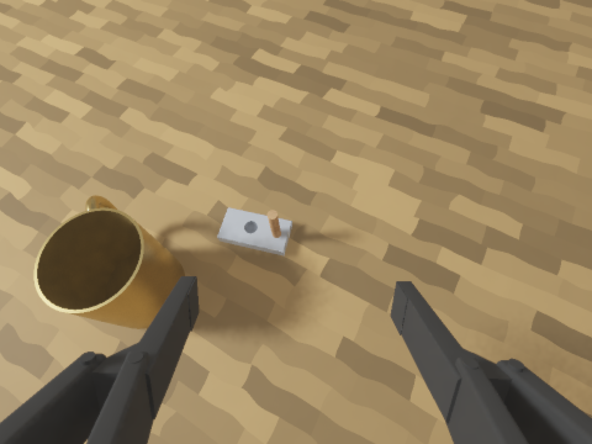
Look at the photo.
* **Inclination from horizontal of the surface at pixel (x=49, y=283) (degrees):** 90°
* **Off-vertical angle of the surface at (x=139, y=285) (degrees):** 0°
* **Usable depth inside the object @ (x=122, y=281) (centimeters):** 8.6 cm
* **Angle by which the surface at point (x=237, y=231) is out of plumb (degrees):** 89°
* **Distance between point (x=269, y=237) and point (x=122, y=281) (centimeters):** 14.7 cm
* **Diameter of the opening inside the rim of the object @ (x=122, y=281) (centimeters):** 7.5 cm
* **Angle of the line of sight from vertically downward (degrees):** 25°
